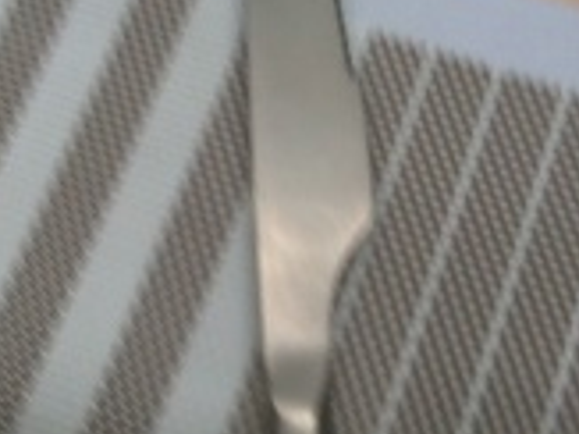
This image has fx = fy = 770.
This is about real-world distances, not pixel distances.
What is the distance between point (190, 250) and point (30, 407), measured point to point? Answer: 1.6 inches
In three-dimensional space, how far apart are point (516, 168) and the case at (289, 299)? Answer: Not found
